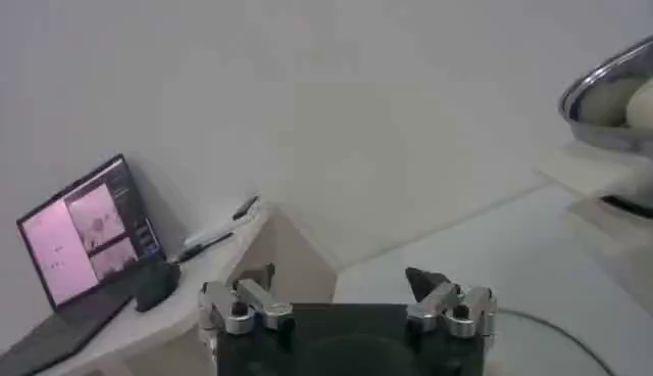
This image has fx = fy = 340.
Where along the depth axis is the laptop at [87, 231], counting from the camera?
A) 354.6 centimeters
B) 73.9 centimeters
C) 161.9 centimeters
B)
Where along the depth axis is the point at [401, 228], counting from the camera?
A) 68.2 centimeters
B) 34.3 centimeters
A)
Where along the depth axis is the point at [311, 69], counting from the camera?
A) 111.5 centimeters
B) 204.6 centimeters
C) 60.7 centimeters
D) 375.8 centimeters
C)
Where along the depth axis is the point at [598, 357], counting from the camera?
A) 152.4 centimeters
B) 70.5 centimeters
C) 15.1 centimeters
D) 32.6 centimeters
D)
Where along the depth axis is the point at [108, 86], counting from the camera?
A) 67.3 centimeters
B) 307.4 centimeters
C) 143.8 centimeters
A)
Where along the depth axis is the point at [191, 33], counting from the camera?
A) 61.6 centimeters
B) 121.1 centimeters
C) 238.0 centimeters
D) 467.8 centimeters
A)
